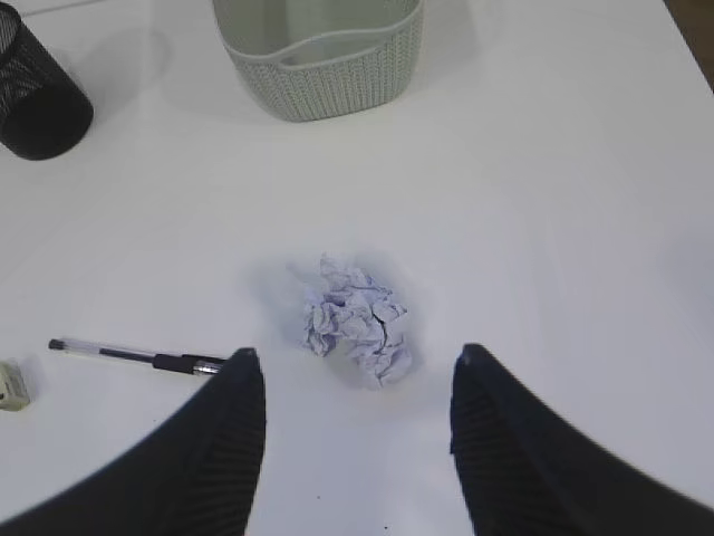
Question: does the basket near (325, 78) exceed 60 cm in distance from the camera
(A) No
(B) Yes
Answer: A

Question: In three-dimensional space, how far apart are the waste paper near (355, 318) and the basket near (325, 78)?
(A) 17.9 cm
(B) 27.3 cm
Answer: A

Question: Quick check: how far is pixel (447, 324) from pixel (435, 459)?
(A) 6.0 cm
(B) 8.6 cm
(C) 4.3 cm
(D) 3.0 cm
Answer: B

